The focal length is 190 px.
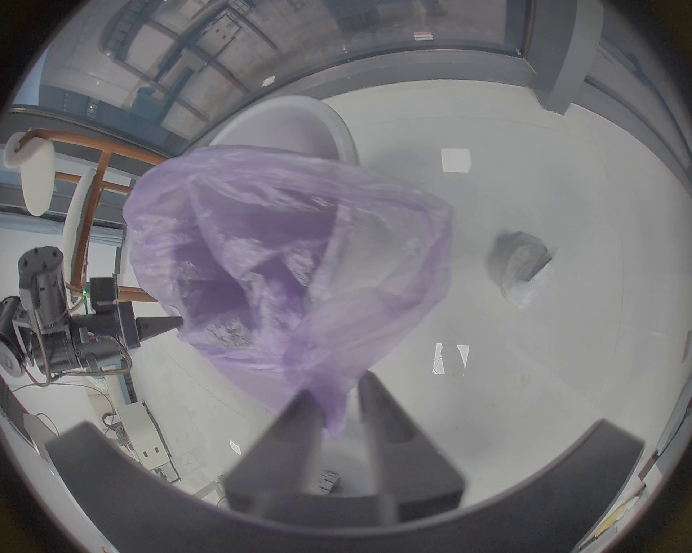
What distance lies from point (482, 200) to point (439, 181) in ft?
0.268

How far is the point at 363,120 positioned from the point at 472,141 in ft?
0.774

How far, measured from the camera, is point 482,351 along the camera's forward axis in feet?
0.806

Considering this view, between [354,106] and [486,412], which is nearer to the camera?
[486,412]

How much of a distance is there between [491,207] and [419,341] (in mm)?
259

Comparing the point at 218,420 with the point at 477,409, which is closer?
the point at 477,409

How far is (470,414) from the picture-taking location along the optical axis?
23.9 centimetres

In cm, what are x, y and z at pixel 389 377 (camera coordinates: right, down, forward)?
(7.8, 17.7, 30.3)

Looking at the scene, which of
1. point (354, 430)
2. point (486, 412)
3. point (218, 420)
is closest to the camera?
point (486, 412)

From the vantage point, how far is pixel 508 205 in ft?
0.789

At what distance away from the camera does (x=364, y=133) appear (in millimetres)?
338

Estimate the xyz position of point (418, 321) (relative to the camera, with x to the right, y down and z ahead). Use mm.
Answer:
(121, 72, 291)

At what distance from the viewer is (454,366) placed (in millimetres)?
262

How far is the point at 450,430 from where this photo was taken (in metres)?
0.249

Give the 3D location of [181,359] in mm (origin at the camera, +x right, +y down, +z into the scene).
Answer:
(-726, 360, 613)

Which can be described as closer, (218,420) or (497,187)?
(497,187)

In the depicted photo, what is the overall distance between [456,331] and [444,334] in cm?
1.9

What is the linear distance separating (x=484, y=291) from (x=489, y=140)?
0.290 metres

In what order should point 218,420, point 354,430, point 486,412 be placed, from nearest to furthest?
point 486,412 < point 354,430 < point 218,420

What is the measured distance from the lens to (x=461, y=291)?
268 mm

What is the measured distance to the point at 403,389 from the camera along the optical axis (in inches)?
11.51

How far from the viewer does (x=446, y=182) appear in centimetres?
28.1

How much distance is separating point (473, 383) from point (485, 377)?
2.2 centimetres
